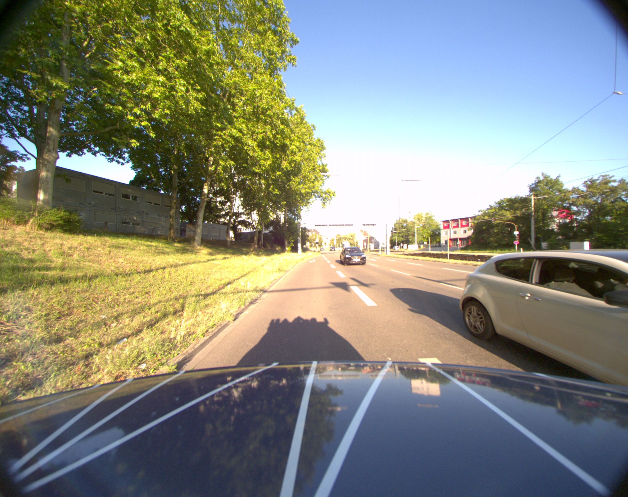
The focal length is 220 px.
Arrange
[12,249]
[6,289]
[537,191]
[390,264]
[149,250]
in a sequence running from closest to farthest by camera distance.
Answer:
[6,289] < [12,249] < [149,250] < [390,264] < [537,191]

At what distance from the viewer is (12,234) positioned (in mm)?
8126

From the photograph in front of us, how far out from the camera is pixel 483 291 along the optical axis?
3.48 meters

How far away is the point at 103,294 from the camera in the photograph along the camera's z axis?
18.9 ft

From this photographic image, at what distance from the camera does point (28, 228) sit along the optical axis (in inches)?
346

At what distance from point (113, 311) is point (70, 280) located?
2.23 m

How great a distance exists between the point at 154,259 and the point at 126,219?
18686mm

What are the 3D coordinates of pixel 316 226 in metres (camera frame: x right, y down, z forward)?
(0.18, -4.61, 40.84)

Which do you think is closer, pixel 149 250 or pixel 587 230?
pixel 149 250

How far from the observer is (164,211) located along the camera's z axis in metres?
28.7

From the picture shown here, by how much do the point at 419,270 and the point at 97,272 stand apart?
16204 mm

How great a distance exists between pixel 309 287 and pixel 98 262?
8125 mm

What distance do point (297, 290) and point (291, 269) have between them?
8.73m

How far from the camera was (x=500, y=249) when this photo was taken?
156ft

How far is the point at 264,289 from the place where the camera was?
8791 mm

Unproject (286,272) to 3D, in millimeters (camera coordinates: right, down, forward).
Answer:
(-1977, 1444, 15092)

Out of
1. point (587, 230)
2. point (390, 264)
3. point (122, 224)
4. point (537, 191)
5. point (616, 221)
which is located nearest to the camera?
point (390, 264)

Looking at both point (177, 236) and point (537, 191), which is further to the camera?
point (537, 191)

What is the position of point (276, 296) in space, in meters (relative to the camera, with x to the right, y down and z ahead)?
(-1.42, 1.66, 8.14)

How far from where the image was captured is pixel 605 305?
2.72 metres

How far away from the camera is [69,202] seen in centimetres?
2021

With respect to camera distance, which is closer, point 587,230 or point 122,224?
point 122,224

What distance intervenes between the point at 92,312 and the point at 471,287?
25.0 ft
